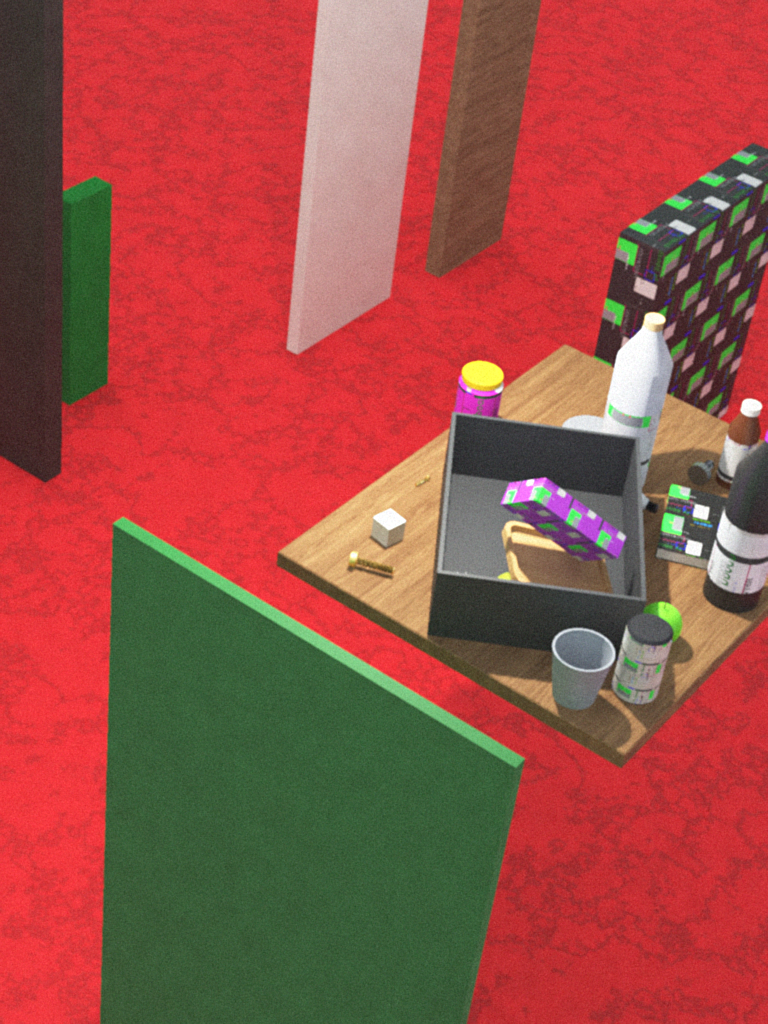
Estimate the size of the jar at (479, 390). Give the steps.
Actual size ≈ 8.6 cm
Opposite edges: (476, 414), (484, 362)
Size in pixels = √((484 - 476)² + (414 - 362)²) = 53 px
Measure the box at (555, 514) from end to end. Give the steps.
Actual size ≈ 19.0 cm
Opposite edges: (511, 483), (616, 558)
Size in pixels = √((616 - 511)² + (558 - 483)²) = 129 px
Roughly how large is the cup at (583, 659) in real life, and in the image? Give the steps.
Actual size ≈ 11.1 cm
Opposite edges: (583, 629), (583, 708)
Size in pixels = 708 - 629 = 79 px
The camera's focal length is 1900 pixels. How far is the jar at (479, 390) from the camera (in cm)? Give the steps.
Depth = focal length × actual size / size in pixels = 1900 × 8.6 / 53 = 308.3 cm
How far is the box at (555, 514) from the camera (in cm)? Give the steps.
Depth = focal length × actual size / size in pixels = 1900 × 19.0 / 129 = 279.8 cm
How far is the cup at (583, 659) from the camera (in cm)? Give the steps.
Depth = focal length × actual size / size in pixels = 1900 × 11.1 / 79 = 267.0 cm
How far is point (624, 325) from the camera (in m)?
4.248
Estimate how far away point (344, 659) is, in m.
2.344
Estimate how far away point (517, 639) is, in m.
2.773
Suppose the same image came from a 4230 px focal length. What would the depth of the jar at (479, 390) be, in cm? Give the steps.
Depth = focal length × actual size / size in pixels = 4230 × 8.6 / 53 = 686.4 cm
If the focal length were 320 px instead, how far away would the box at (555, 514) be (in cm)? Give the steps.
Depth = focal length × actual size / size in pixels = 320 × 19.0 / 129 = 47.1 cm
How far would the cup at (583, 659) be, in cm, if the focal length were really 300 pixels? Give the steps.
Depth = focal length × actual size / size in pixels = 300 × 11.1 / 79 = 42.2 cm
